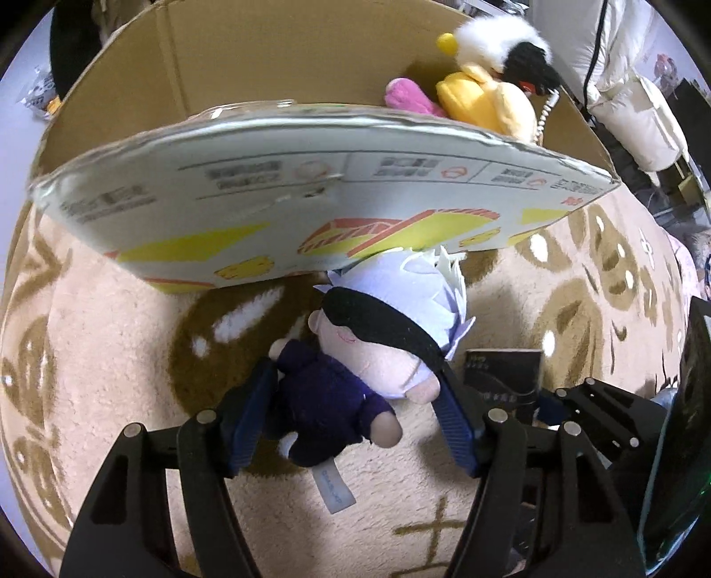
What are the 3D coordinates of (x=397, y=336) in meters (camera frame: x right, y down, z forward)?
(0.016, 0.017, 0.097)

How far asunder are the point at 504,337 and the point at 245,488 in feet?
0.625

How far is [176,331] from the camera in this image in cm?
12.5

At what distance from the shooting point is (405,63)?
14.5 centimetres

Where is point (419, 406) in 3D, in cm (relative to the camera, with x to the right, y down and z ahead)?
(4.0, 6.8, 14.7)

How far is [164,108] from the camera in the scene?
0.111m

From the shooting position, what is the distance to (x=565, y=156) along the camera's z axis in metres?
0.061

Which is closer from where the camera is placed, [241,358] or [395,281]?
[395,281]

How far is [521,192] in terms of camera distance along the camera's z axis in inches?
3.38

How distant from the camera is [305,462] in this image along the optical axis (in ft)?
0.300

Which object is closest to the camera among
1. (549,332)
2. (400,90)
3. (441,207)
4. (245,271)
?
(441,207)

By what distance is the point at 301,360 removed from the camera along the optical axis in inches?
4.42

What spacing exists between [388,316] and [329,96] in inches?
6.96

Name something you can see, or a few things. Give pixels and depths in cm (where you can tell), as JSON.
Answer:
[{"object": "plush doll", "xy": [356, 356], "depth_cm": 10.2}, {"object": "cardboard box", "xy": [311, 191], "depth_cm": 6.5}, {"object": "carpet", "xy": [111, 356]}, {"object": "yellow plush", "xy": [489, 98], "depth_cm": 10.3}, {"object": "white-and-black fluffy toy", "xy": [502, 45]}, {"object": "pink plush", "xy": [409, 96], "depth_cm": 14.0}]

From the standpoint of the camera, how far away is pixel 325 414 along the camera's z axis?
0.310 ft

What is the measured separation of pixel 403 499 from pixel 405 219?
0.517 ft

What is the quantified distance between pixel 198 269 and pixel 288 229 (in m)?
0.046

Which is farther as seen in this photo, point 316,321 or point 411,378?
point 316,321
